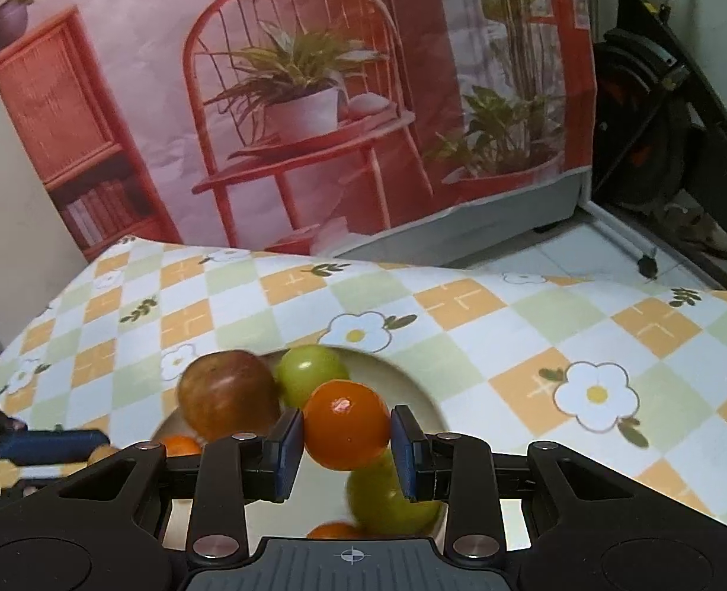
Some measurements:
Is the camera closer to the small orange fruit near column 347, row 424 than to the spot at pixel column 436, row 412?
yes

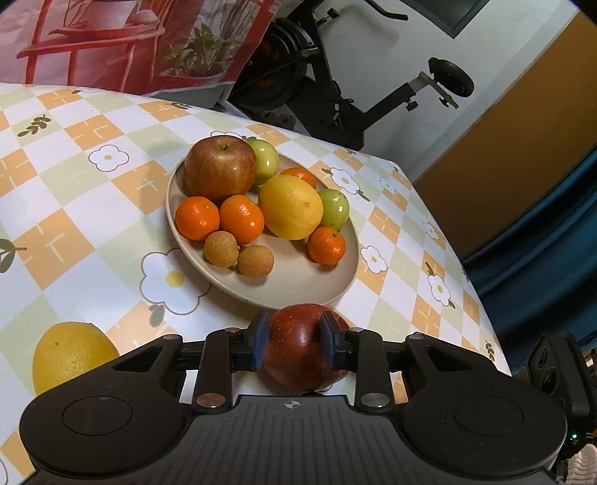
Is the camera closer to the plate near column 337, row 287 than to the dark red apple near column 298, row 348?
no

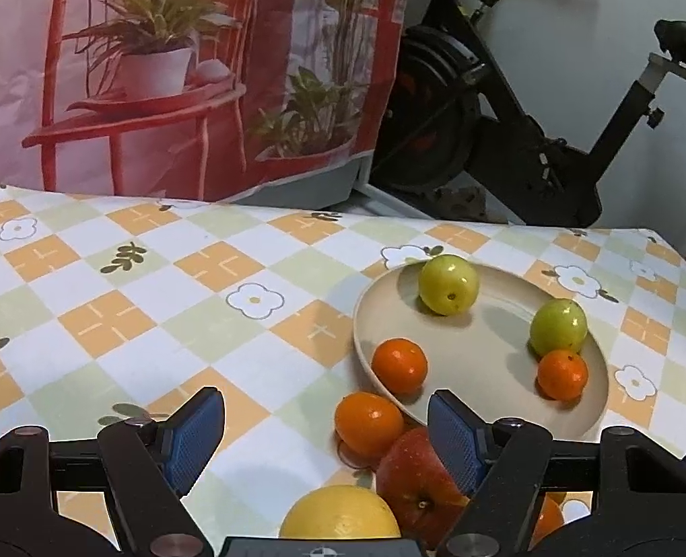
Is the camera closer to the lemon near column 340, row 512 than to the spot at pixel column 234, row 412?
yes

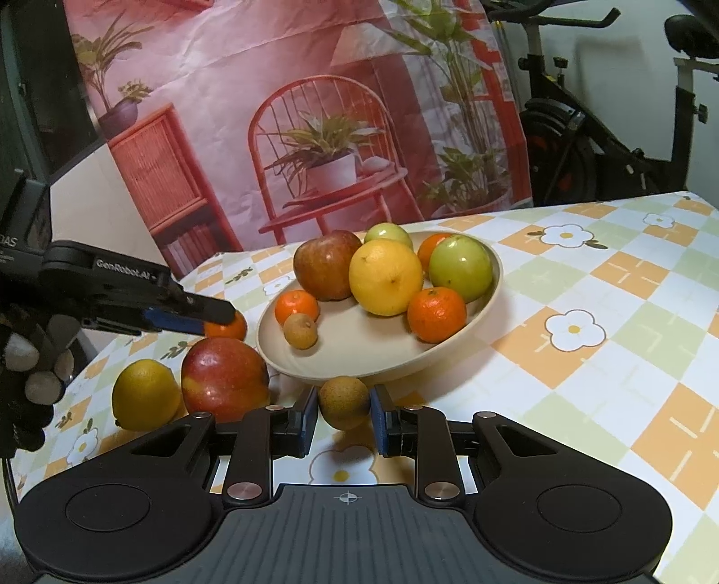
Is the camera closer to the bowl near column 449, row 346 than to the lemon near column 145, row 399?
yes

